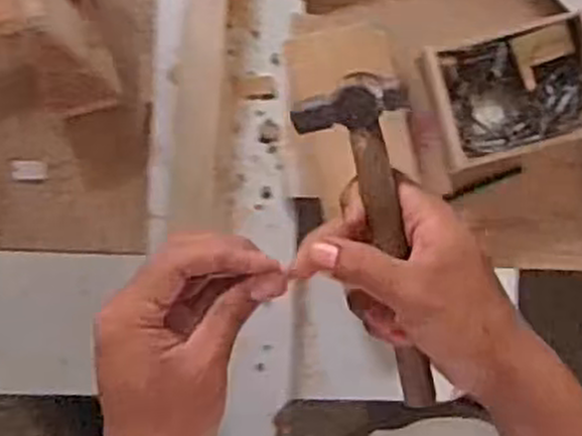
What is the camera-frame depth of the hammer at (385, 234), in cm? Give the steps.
Edges: (309, 97), (434, 405)
Physical size across the view ≈ 18.6 cm
Size in the image = sqrt((434 - 309)^2 + (405 - 97)^2) = 332 px
Focal length ≈ 800 px
Depth = focal length * physical size / size in the image = 800 * 18.6 / 332 = 44.8 cm
